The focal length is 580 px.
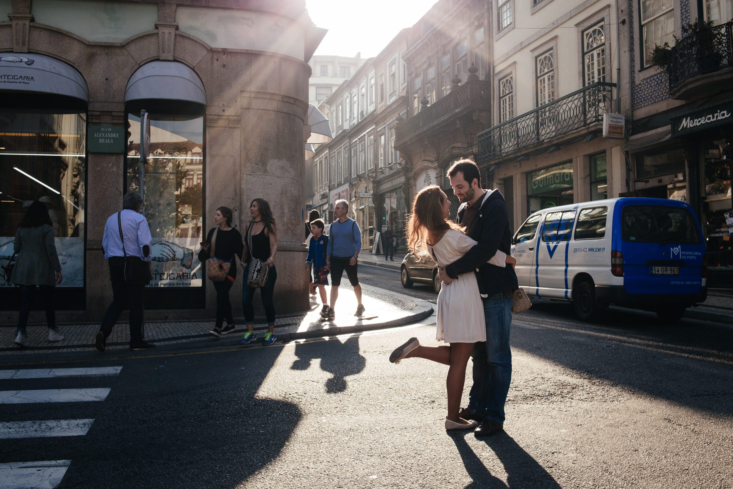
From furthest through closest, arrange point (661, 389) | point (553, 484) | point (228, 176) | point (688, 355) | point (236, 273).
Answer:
point (228, 176) > point (236, 273) > point (688, 355) > point (661, 389) > point (553, 484)

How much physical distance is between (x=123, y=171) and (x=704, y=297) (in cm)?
965

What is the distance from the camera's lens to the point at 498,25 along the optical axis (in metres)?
24.0

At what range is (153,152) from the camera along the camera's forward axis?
10.5 meters

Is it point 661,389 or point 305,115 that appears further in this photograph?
point 305,115

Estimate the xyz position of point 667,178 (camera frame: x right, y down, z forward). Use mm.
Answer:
(8100, -1786, 15617)

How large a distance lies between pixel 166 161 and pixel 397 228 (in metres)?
25.7

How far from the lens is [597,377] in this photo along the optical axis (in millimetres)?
5387

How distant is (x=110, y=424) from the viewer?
4191 mm

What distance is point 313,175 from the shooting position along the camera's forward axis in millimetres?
60469

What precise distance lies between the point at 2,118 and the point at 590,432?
10544 mm

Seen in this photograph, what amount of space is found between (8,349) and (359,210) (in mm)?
36737

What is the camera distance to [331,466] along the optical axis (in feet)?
11.0

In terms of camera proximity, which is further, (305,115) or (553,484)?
(305,115)

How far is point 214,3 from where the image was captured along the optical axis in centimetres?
1030

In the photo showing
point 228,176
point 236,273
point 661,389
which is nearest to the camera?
point 661,389

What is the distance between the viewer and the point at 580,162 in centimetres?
1902

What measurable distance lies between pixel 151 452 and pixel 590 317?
7365 millimetres

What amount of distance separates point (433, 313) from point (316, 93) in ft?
236

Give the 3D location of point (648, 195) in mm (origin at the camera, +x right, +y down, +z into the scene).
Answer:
(7959, -1392, 16422)

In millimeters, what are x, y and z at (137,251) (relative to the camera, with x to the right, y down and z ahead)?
(-2845, 85, 7203)

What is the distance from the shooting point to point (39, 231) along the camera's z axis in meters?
7.66

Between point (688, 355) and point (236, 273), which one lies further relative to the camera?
point (236, 273)
